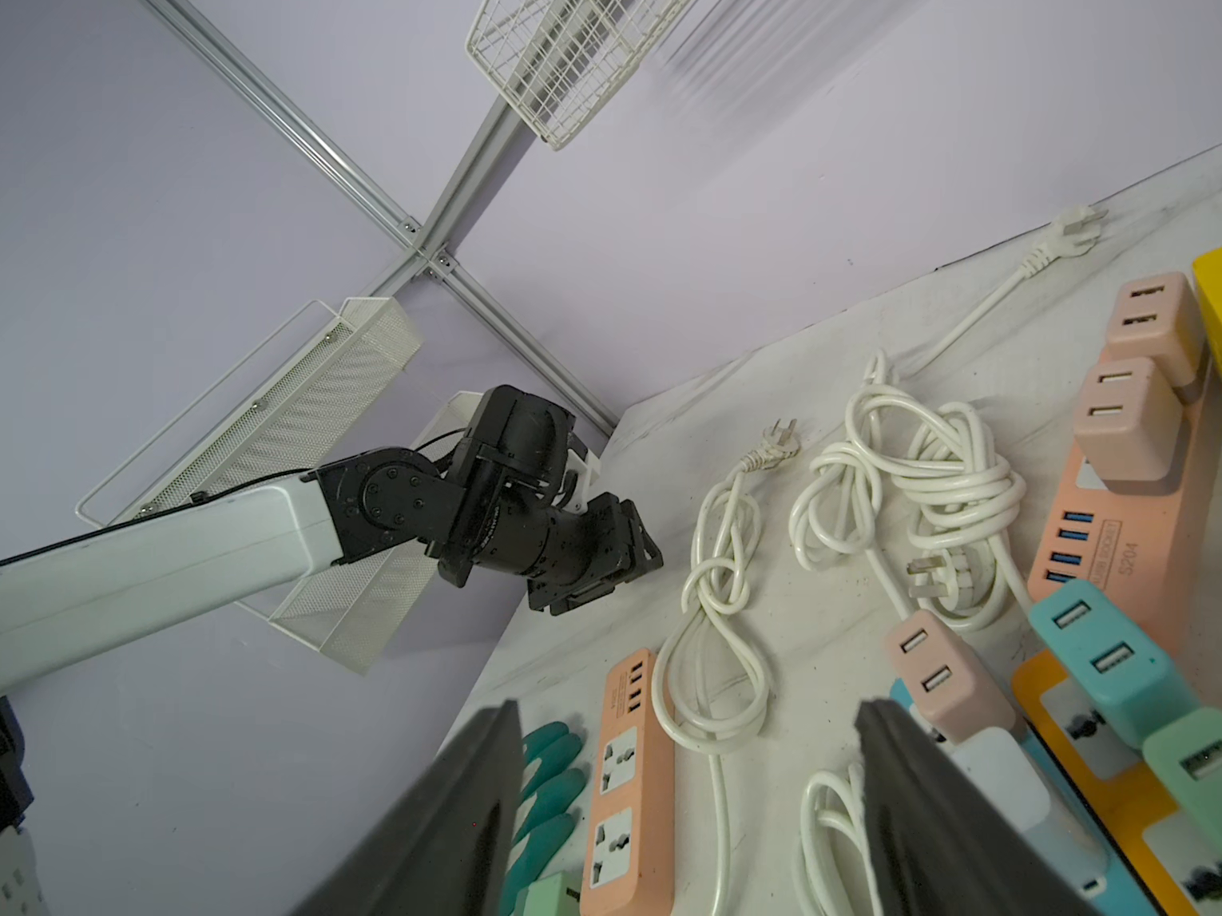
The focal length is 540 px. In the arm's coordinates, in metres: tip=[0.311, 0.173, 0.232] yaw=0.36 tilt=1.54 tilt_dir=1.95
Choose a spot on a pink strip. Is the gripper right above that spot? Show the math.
Pink strip: at (1128, 531)
Where the gripper would land: below the picture
Offset right in the picture ≈ 0.107 m
Offset up in the picture ≈ 0.131 m
Picture right, in the arm's axes = (cos(yaw), sin(yaw)) = (cos(0.36), sin(0.36)) = (0.936, 0.352)
Picture up, in the arm's axes = (-sin(yaw), cos(yaw)) = (-0.352, 0.936)
Move = offset right * picture right + offset up * picture up = 0.107 * (0.936, 0.352) + 0.131 * (-0.352, 0.936) = (0.054, 0.160) m
Target = tip + move = (0.311, 0.173) + (0.054, 0.160) = (0.365, 0.333) m
Distance to move = sqrt(0.054^2 + 0.160^2) = 0.169 m
Lined up (within 0.02 m)? 0.169 >= 0.02, so no
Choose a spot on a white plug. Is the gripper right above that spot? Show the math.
White plug: at (994, 776)
Where the gripper would land: below the picture
Offset right in the picture ≈ 0.019 m
Offset up in the picture ≈ 0.044 m
Picture right, in the arm's axes = (cos(yaw), sin(yaw)) = (cos(0.36), sin(0.36)) = (0.936, 0.352)
Picture up, in the arm's axes = (-sin(yaw), cos(yaw)) = (-0.352, 0.936)
Move = offset right * picture right + offset up * picture up = 0.019 * (0.936, 0.352) + 0.044 * (-0.352, 0.936) = (0.002, 0.048) m
Target = tip + move = (0.311, 0.173) + (0.002, 0.048) = (0.313, 0.221) m
Distance to move = sqrt(0.002^2 + 0.048^2) = 0.048 m
Lined up (within 0.02 m)? 0.048 >= 0.02, so no
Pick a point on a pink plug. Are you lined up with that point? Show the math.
Pink plug: at (950, 676)
Where the gripper would land: below the picture
Offset right in the picture ≈ 0.018 m
Offset up in the picture ≈ 0.083 m
Picture right, in the arm's axes = (cos(yaw), sin(yaw)) = (cos(0.36), sin(0.36)) = (0.936, 0.352)
Picture up, in the arm's axes = (-sin(yaw), cos(yaw)) = (-0.352, 0.936)
Move = offset right * picture right + offset up * picture up = 0.018 * (0.936, 0.352) + 0.083 * (-0.352, 0.936) = (-0.012, 0.084) m
Target = tip + move = (0.311, 0.173) + (-0.012, 0.084) = (0.299, 0.257) m
Distance to move = sqrt((-0.012)^2 + 0.084^2) = 0.085 m
Lined up (within 0.02 m)? 0.085 >= 0.02, so no
